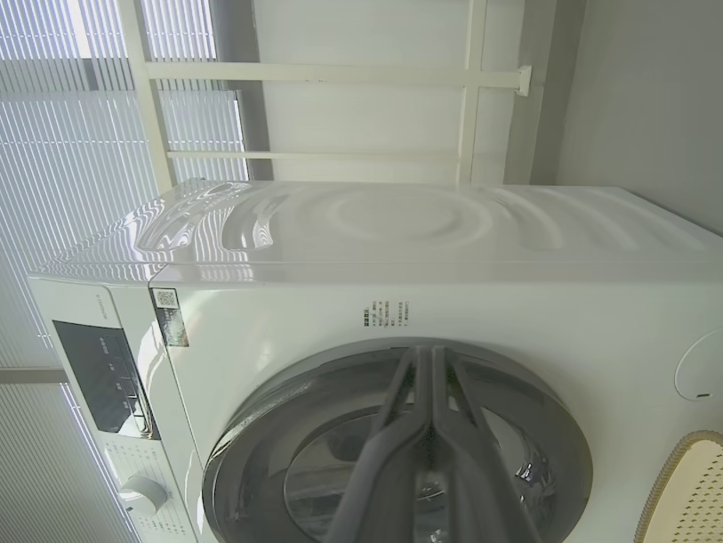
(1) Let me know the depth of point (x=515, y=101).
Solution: Around 43.2 in.
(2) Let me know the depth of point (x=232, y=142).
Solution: Around 46.2 in.
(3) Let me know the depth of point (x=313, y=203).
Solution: Around 25.3 in.
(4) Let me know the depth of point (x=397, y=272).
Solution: Around 17.2 in.
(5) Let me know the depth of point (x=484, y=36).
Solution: Around 41.2 in.
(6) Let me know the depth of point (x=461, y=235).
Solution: Around 20.6 in.
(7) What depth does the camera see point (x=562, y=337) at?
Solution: Around 17.3 in.
